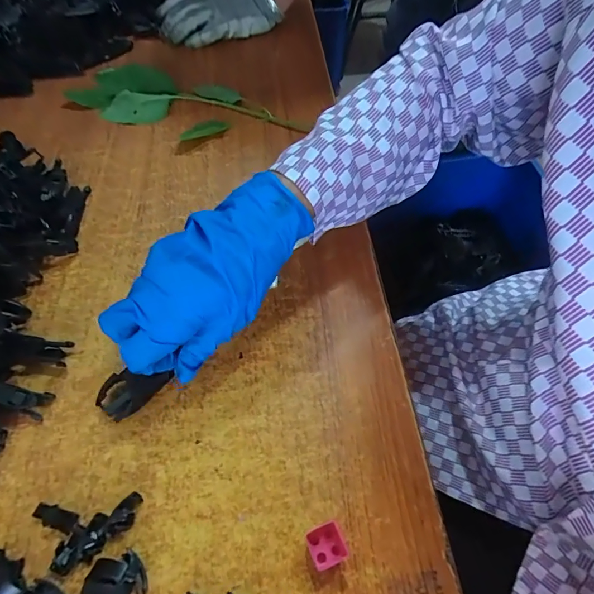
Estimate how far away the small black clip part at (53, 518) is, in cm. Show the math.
Edge pixels: (36, 507), (78, 526)
Real size ≈ 3.0 cm
Size in pixels = √((78 − 36)² + (526 − 507)²) = 46 px
Focal length ≈ 390 px
Distance = focal length × real size / size in pixels = 390 × 3.0 / 46 = 25.4 cm
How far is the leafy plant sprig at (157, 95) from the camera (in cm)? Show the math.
Edge pixels: (65, 92), (311, 127)
Real size ≈ 30.8 cm
Size in pixels = √((311 − 65)² + (127 − 92)²) = 248 px
Distance = focal length × real size / size in pixels = 390 × 30.8 / 248 = 48.4 cm
